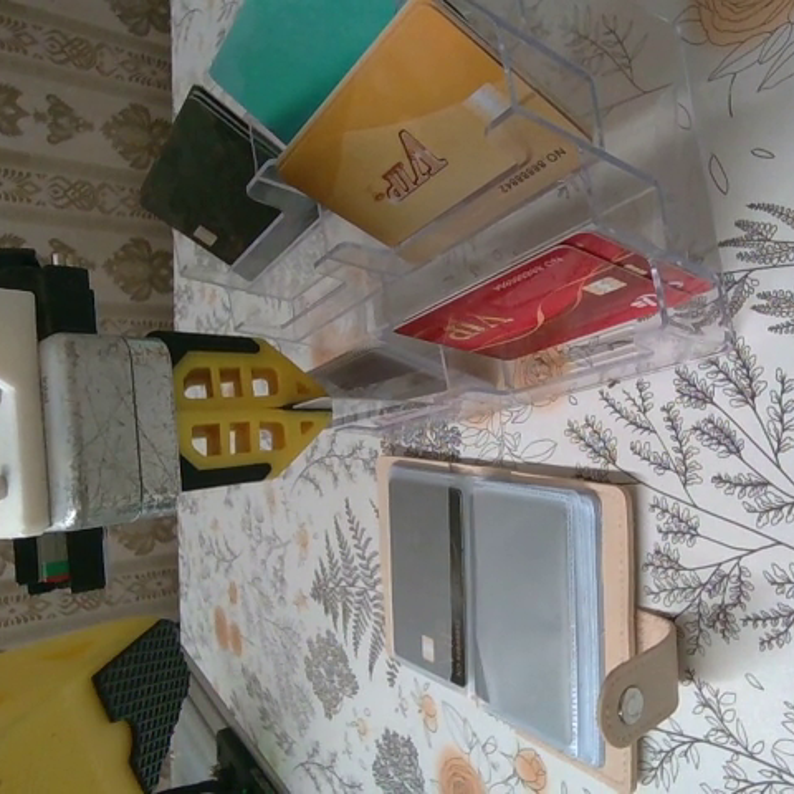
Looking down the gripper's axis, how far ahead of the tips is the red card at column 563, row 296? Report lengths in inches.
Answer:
4.6 in
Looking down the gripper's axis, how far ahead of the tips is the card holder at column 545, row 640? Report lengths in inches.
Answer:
4.2 in
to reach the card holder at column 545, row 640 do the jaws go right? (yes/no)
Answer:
yes
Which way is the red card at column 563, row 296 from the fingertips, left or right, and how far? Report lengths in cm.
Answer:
right 2.2 cm
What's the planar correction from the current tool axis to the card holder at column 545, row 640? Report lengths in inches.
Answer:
right 0.8 in; down 4.3 in
